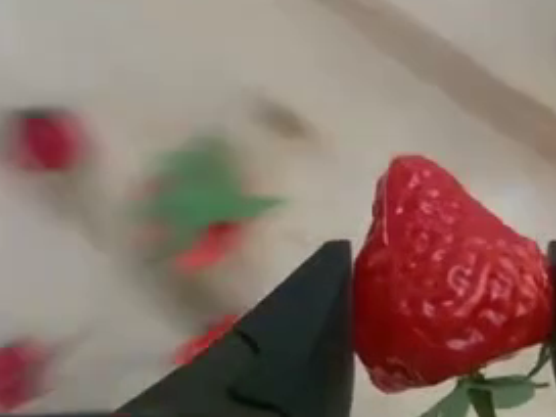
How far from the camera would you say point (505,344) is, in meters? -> Roughly 0.092 m
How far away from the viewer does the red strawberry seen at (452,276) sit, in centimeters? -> Roughly 9.2 cm
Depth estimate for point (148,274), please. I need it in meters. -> Roughly 0.239 m
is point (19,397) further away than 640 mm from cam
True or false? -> False
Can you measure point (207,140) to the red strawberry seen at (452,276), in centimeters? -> Roughly 14.0 cm
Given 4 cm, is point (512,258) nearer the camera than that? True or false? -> False
